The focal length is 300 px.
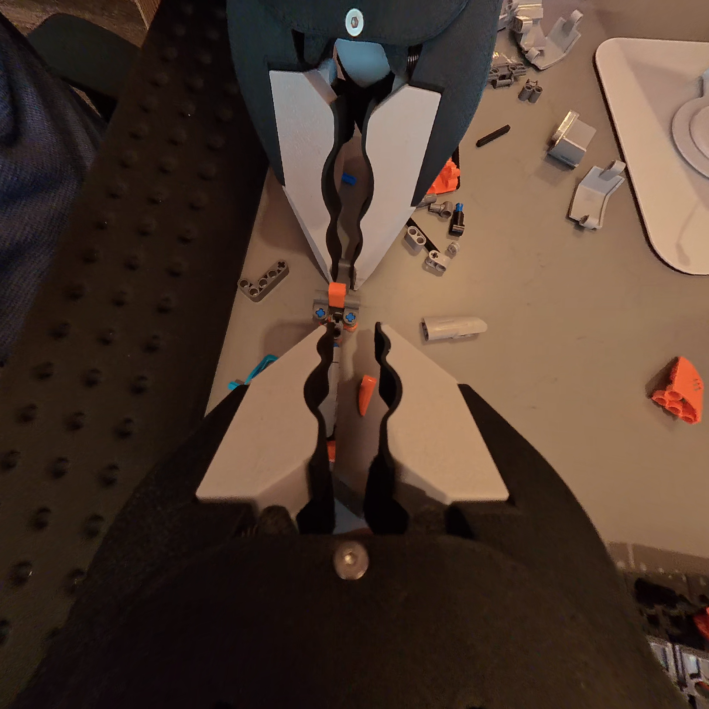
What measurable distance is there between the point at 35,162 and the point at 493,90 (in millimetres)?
325

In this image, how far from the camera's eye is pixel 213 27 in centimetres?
20.7

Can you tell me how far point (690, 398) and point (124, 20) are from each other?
7.087 feet

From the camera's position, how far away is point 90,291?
15.9 centimetres

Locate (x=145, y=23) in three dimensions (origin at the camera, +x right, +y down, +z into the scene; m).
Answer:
(-0.381, -0.603, 0.542)

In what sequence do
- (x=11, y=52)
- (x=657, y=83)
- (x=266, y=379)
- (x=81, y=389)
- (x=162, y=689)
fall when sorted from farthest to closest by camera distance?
(x=657, y=83)
(x=11, y=52)
(x=81, y=389)
(x=266, y=379)
(x=162, y=689)

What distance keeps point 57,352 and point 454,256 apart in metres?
0.236

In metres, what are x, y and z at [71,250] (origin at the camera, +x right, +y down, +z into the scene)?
(-0.156, -0.057, 0.164)

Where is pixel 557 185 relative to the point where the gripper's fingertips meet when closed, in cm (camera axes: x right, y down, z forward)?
(15.3, -11.3, 7.2)

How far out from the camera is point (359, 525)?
0.529 feet

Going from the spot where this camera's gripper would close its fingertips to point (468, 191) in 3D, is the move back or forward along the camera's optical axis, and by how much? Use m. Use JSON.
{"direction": "forward", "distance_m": 0.065}

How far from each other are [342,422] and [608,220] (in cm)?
24.3

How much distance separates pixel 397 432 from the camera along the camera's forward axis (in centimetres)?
7.8

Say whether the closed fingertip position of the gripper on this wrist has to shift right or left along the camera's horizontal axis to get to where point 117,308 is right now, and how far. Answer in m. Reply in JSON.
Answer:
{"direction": "left", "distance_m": 0.127}

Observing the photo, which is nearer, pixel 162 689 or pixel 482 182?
pixel 162 689

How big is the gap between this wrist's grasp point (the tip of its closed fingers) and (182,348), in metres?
0.093

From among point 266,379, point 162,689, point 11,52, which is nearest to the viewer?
point 162,689

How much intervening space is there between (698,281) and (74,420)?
1.304 feet

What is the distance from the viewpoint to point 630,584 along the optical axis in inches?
6.35

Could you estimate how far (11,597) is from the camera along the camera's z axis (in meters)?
0.126

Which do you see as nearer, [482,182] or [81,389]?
[81,389]

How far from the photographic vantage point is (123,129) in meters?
0.183

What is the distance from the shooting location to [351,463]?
0.554 feet

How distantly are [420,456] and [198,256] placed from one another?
0.164m

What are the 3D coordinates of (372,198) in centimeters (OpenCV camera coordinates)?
(0.8, -7.2, 13.7)

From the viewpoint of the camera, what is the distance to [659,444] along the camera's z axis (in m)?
0.184

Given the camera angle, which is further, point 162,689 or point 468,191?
point 468,191
